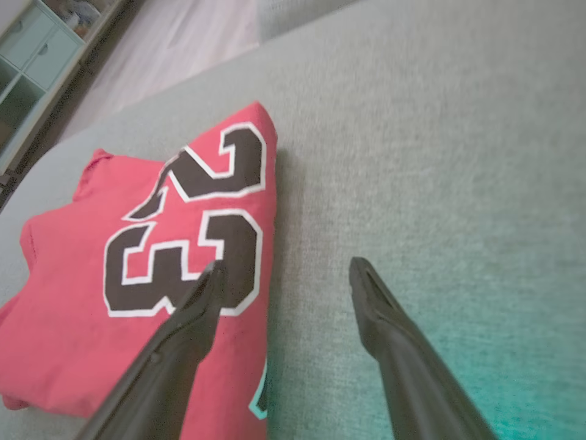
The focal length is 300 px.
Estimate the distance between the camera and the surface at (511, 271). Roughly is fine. ~96 mm
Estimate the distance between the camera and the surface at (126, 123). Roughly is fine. ~335 mm
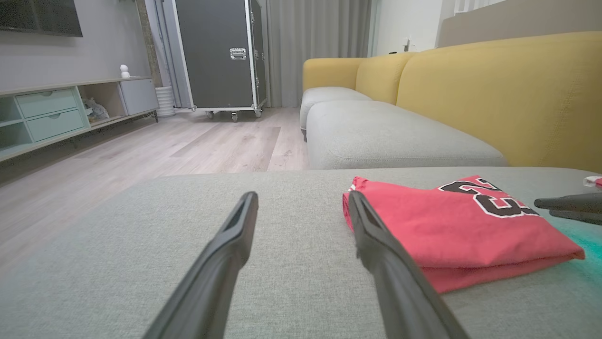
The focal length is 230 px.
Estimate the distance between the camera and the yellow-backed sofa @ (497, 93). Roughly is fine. ~764 mm
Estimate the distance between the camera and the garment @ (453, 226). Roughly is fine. ~229 mm
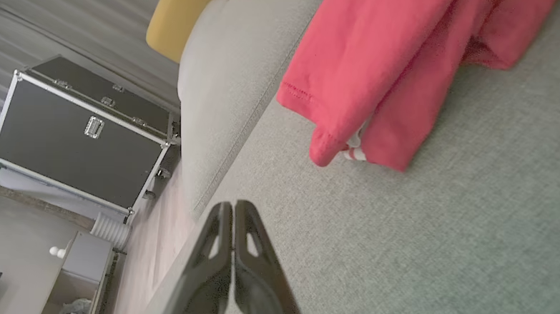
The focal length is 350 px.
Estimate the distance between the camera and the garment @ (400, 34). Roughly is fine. ~180 mm
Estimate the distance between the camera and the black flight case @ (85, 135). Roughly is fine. ~2458 mm
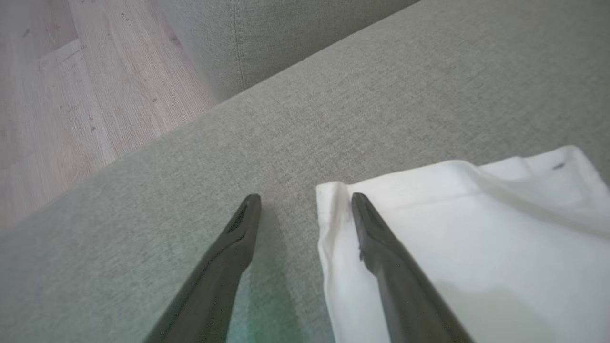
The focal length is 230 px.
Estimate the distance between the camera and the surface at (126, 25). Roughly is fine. ~649 mm
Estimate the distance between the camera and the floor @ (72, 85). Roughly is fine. ~585 mm
